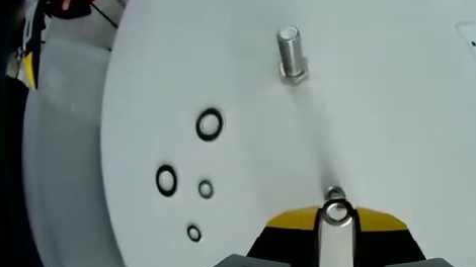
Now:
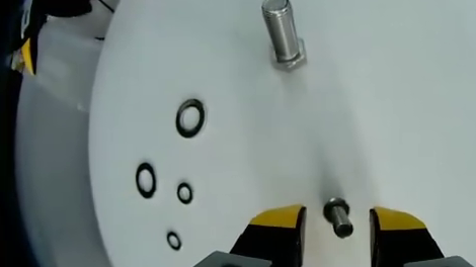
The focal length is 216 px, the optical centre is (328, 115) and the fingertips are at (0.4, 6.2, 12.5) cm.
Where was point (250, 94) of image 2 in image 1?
[262, 104]
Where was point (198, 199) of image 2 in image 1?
[219, 194]
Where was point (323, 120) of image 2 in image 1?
[324, 127]
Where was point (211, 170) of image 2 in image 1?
[230, 170]
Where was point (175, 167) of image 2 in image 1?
[196, 167]
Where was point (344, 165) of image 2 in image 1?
[343, 167]
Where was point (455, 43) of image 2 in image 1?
[433, 57]
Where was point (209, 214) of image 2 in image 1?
[229, 208]
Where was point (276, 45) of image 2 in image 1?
[285, 63]
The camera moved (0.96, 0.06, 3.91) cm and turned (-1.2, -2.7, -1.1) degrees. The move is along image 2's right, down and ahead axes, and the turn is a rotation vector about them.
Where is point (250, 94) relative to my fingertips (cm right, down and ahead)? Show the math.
Same point in image 1: (262, 104)
Lens distortion: too large to triangulate
Estimated depth ~ 16.9 cm
Right of the camera ~ -6.4 cm
Down from the camera ~ -1.8 cm
Offset = (right, down, depth) - fingertips = (-6.4, -1.8, 16.9) - (0.4, 6.2, 12.5) = (-6.8, -8.0, 4.4) cm
Between the fingers? no
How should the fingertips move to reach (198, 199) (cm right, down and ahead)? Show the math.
Same point in image 1: (219, 194)
Lens distortion: too large to triangulate
Estimated depth ~ 14.4 cm
Right of the camera ~ -10.7 cm
Down from the camera ~ 6.9 cm
Offset = (right, down, depth) - fingertips = (-10.7, 6.9, 14.4) - (0.4, 6.2, 12.5) = (-11.1, 0.7, 1.9) cm
Between the fingers? no
